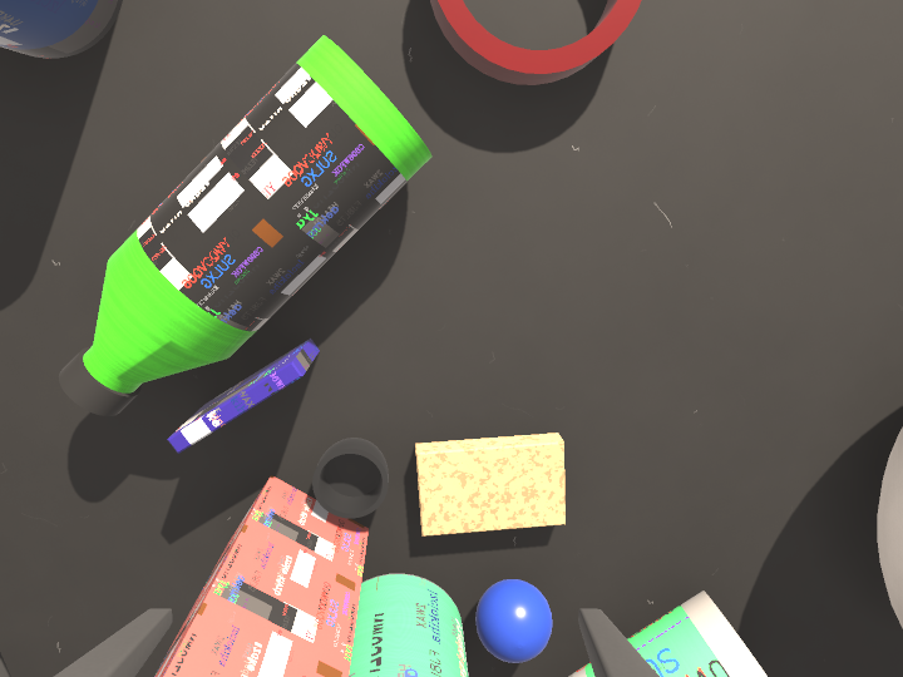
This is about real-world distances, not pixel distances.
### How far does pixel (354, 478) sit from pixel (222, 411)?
0.085 meters

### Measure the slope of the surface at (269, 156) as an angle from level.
16 degrees

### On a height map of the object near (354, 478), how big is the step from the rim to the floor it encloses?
0.016 meters

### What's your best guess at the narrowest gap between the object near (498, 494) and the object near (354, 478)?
0.015 meters

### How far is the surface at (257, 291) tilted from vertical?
46 degrees

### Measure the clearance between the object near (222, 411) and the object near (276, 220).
0.015 meters

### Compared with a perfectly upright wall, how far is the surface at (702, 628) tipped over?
15 degrees

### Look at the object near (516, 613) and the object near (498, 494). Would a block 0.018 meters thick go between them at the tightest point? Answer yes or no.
yes

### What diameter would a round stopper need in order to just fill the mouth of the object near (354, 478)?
0.032 meters

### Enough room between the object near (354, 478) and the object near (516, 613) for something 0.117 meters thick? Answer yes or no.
no

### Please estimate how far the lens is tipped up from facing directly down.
12 degrees

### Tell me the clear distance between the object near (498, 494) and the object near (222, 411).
0.070 meters

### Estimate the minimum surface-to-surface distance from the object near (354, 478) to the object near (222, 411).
0.043 meters

